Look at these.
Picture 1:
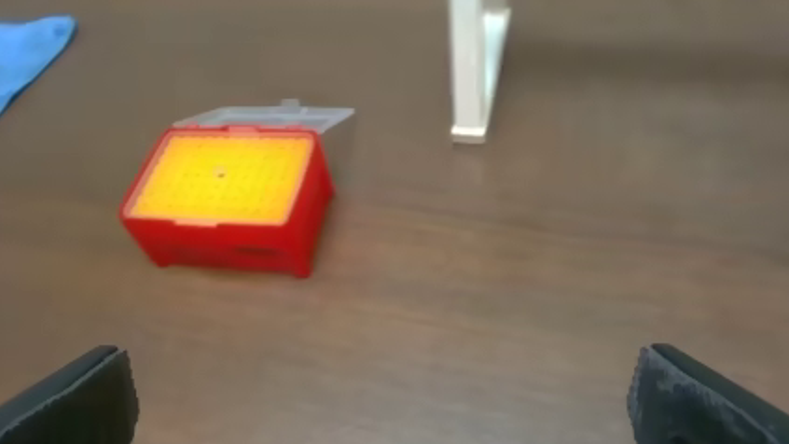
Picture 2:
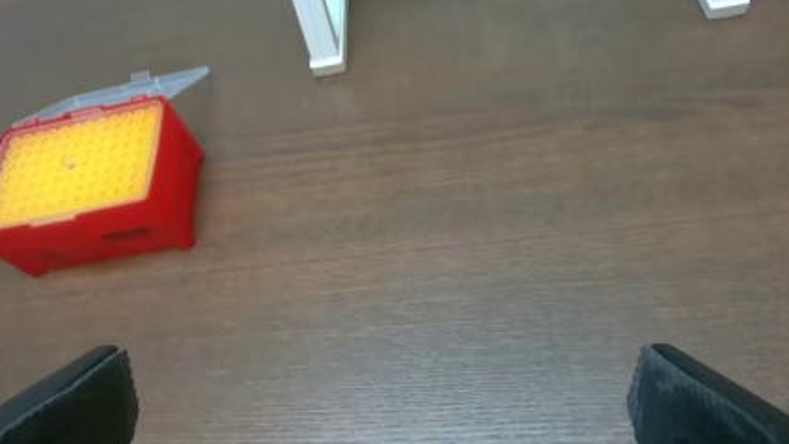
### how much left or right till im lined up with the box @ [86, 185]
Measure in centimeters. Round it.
left by 18cm

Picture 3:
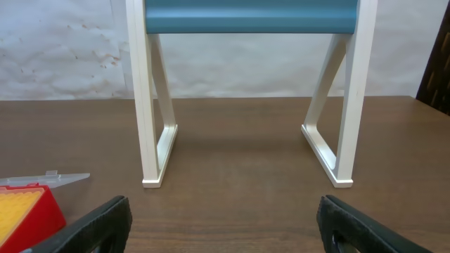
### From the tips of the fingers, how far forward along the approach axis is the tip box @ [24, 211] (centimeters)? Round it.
9cm

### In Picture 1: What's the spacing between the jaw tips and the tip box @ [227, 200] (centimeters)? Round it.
32cm

